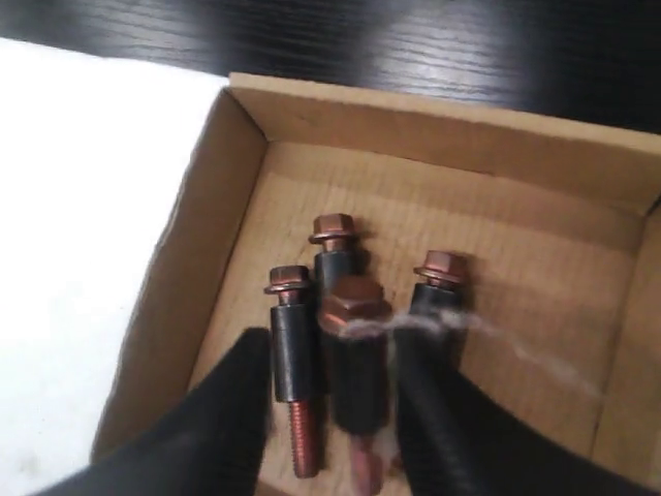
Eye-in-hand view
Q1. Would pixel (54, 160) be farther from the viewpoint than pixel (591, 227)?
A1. yes

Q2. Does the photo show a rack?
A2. no

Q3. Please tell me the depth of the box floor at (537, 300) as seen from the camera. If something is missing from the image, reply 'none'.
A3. It's about 0.180 meters away.

